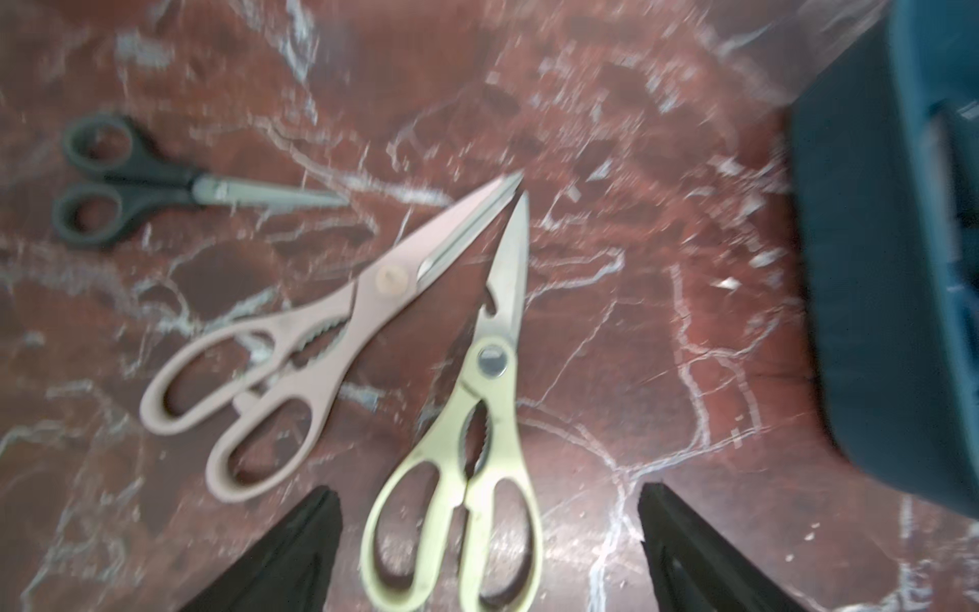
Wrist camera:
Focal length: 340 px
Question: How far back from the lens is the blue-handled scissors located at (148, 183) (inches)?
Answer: 6.7

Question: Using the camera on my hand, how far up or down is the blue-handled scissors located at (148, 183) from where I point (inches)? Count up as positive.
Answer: +2.4

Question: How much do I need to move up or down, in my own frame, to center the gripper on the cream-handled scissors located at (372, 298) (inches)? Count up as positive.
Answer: +0.5

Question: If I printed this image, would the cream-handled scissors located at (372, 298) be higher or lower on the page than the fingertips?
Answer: higher

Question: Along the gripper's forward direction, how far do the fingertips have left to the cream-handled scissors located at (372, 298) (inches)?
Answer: 3.6

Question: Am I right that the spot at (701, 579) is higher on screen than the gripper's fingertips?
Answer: no

